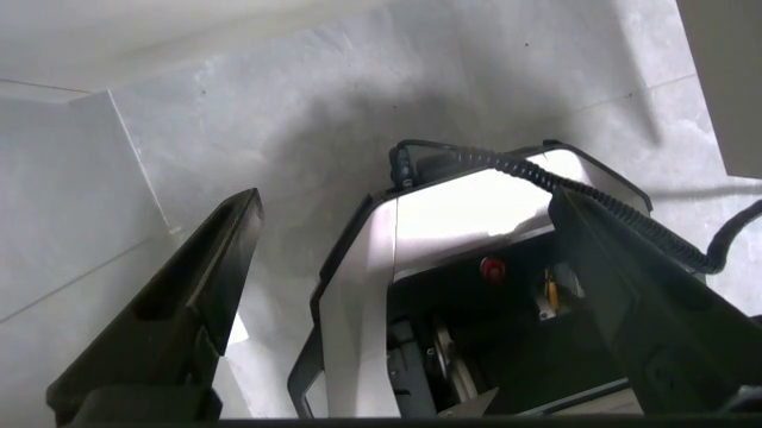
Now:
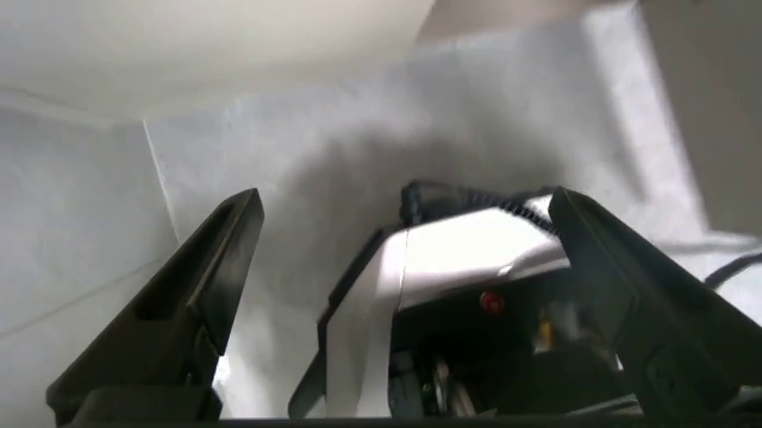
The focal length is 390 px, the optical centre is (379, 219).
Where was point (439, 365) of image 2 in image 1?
[440, 331]
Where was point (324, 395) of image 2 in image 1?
[323, 370]
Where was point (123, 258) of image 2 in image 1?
[101, 243]
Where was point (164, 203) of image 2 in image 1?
[144, 180]
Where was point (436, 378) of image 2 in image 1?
[437, 345]
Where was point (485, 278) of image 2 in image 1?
[485, 243]
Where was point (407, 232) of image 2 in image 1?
[397, 199]
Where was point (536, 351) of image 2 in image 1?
[541, 313]
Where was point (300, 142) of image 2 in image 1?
[281, 103]
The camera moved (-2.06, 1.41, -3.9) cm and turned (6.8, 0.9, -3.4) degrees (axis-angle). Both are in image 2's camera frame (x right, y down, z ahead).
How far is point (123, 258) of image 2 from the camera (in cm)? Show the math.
Same point in image 1: (101, 243)
Lens distortion: small
Corrected for the turn = (101, 243) rotated by (-6.8, -0.9, 3.4) degrees = (86, 273)
Parallax in x = 86 - 123 = -37 px
Pixels from centre = 86 - 379 = -293 px
Depth = (focal length * move right - pixels from centre * move ahead) / parallax = (390 * (-2.06) - (-293) * (-3.9)) / (-37) = (-803.4 - 1142.7) / (-37) = -1946.1 / (-37) = 52.6 cm
